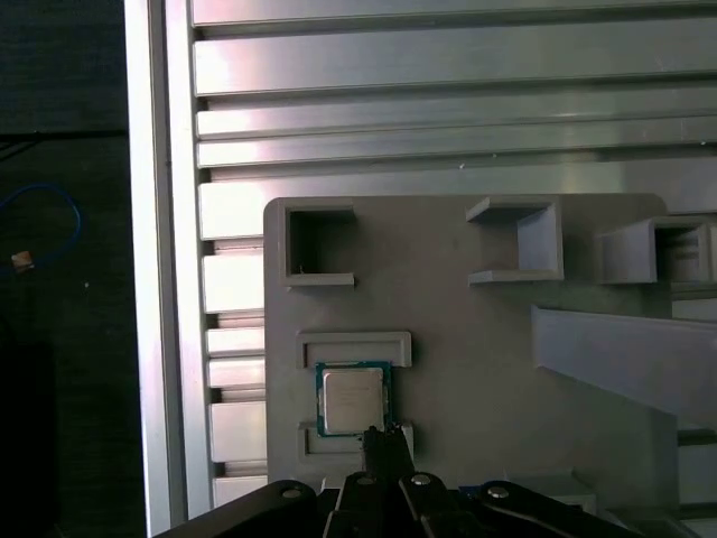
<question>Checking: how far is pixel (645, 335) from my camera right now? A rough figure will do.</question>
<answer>14 centimetres</answer>
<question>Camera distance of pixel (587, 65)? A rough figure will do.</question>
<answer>25 centimetres</answer>
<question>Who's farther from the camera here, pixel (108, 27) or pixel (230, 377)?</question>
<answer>pixel (108, 27)</answer>
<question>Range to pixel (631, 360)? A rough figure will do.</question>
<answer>15 centimetres</answer>
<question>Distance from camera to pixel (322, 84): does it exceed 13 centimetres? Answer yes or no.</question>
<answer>yes</answer>
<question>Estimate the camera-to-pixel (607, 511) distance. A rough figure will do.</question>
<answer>23 centimetres</answer>
